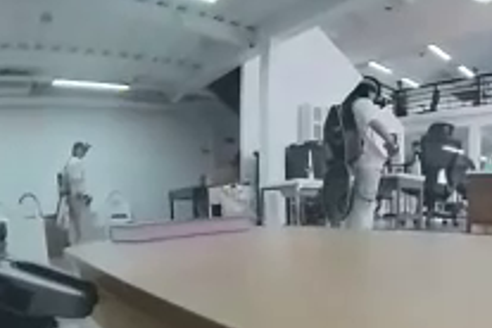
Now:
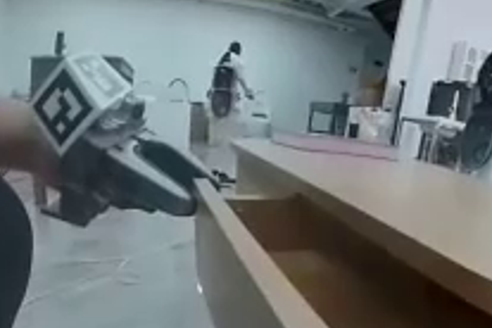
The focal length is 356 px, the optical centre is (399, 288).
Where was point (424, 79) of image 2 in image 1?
[276, 146]
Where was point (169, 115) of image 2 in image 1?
[25, 233]
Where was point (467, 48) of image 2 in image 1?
[311, 109]
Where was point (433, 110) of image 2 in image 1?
[291, 174]
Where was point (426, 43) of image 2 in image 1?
[271, 112]
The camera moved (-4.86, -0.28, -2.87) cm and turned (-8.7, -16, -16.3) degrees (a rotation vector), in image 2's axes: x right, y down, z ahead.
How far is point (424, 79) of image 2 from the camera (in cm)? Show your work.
Match in image 1: (276, 146)
Lens distortion: too large to triangulate
Estimated depth ~ 413.4 cm
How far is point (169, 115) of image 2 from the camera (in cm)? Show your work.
Match in image 1: (25, 233)
Lens distortion: too large to triangulate
Estimated depth ~ 297.8 cm
